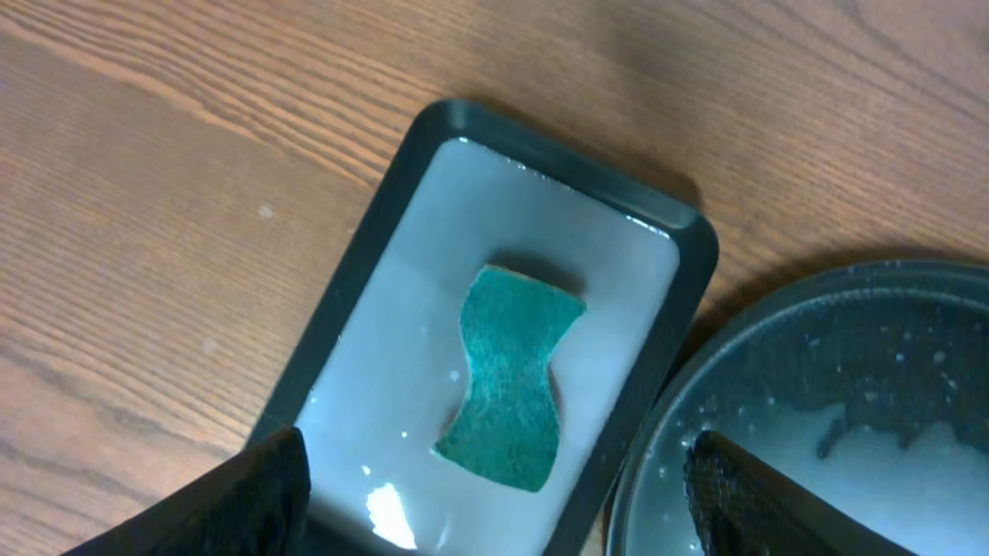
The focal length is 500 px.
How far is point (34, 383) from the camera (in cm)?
31.5
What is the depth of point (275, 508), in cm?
8.1
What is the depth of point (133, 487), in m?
0.308
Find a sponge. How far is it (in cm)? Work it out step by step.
Location: (499, 440)
Opposite edges: (490, 478), (529, 278)
Apparent span = √((529 - 490)² + (478 - 278)²) = 204 px
Actual span ≈ 11.1 cm
Depth = focal length × actual span / apparent span = 500 × 11.1 / 204 = 27.2 cm
